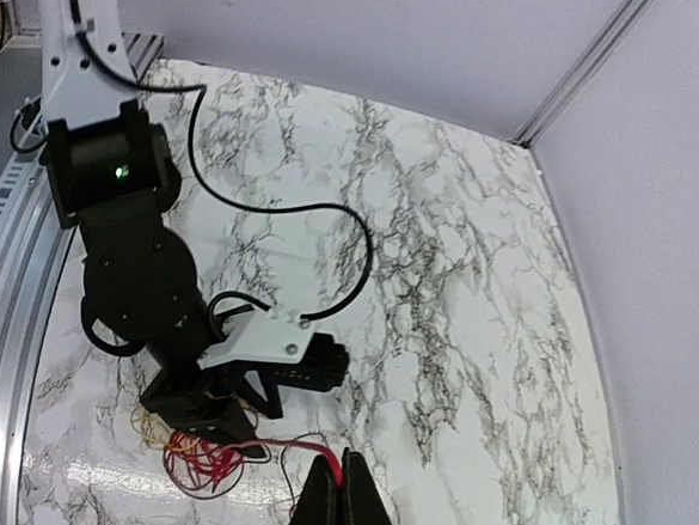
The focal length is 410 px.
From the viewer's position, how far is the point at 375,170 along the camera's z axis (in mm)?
564

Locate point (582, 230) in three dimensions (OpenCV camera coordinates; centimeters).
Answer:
(40.5, -5.6, 63.7)

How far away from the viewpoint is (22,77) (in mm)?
440

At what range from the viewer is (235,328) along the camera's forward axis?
0.893 ft

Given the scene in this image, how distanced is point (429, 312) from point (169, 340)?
309 mm

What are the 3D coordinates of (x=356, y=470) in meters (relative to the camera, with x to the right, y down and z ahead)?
(0.002, 0.045, 0.082)

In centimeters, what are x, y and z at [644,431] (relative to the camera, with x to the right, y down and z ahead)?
(42.1, 23.8, 44.8)

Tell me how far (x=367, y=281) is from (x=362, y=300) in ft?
0.09

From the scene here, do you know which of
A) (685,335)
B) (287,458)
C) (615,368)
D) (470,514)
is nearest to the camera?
(287,458)

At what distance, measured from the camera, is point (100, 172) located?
21.6cm

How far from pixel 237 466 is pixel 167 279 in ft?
0.72

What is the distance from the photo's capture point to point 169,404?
24.6cm

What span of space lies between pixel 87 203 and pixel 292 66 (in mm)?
539

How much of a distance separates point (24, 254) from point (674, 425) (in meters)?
0.81

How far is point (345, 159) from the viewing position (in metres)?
0.56

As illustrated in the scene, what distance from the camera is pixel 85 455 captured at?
0.28m

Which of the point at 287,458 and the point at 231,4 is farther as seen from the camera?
the point at 231,4

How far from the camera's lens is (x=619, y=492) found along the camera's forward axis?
0.44 meters

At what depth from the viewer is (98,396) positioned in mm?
306

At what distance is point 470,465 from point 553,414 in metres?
0.15

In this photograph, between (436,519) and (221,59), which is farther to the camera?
(221,59)

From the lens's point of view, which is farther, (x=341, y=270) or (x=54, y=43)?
(x=341, y=270)

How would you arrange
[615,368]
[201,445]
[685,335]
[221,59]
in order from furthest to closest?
[221,59] > [615,368] > [685,335] > [201,445]
